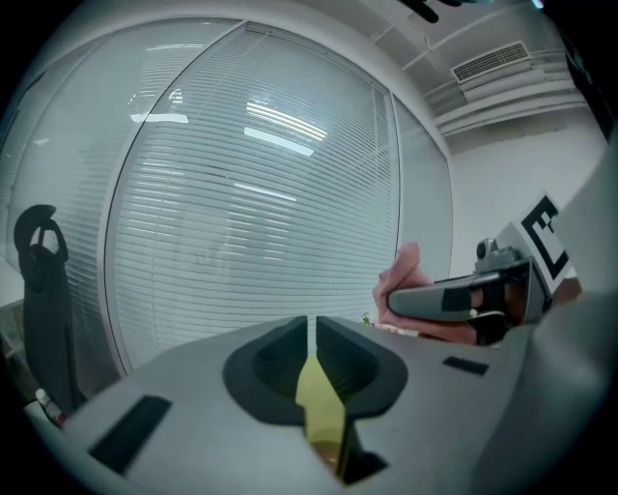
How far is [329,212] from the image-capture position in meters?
0.49

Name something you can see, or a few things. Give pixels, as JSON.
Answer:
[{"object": "bowl", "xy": [329, 452]}]

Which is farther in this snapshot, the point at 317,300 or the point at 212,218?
the point at 317,300

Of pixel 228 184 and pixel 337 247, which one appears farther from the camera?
pixel 337 247

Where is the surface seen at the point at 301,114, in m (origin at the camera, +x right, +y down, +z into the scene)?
(-0.029, -0.490, 0.431)

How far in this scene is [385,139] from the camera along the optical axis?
650 millimetres

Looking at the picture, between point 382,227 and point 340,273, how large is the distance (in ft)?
0.99

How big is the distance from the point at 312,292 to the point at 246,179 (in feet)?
1.31

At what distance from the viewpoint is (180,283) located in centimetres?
29.8

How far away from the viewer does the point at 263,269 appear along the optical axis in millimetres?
397

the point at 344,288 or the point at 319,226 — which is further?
the point at 344,288

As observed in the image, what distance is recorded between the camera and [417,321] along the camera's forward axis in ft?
0.34

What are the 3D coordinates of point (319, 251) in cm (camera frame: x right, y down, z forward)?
(3.2, 1.8, 47.5)

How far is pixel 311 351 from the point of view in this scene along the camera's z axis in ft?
1.48

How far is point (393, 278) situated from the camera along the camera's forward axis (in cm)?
13.0

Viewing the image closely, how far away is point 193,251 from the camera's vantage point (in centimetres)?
31.5

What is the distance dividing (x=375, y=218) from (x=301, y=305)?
464mm

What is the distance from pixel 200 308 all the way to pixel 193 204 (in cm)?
27.7
